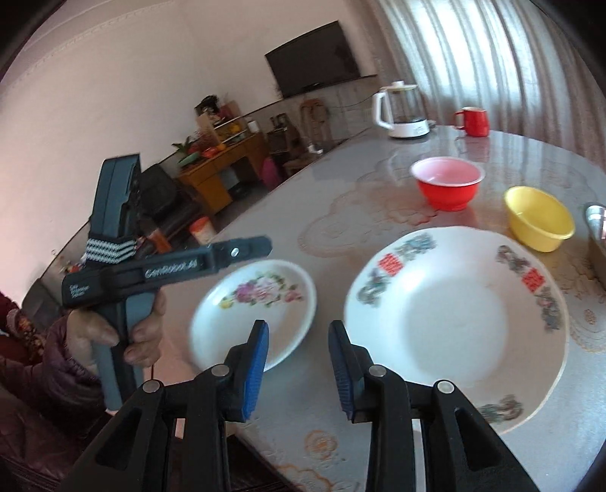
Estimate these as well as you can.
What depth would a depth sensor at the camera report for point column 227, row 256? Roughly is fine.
The camera is separated from point column 227, row 256 by 0.17m.
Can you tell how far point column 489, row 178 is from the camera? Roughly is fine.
The camera sees point column 489, row 178 at a depth of 0.31m.
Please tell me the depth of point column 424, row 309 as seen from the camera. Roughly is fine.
In camera coordinates, point column 424, row 309 has a depth of 0.19m.
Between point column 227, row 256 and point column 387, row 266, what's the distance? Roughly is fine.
Point column 227, row 256 and point column 387, row 266 are 0.14m apart.
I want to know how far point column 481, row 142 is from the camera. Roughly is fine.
Relative to the camera, point column 481, row 142 sits at a depth of 0.43m.
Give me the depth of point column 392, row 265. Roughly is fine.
In camera coordinates, point column 392, row 265 has a depth of 0.20m.
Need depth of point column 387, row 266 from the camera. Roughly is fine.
Judging by eye, point column 387, row 266 is 0.20m from the camera.
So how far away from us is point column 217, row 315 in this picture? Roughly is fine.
The range from the camera to point column 217, row 315 is 0.27m.
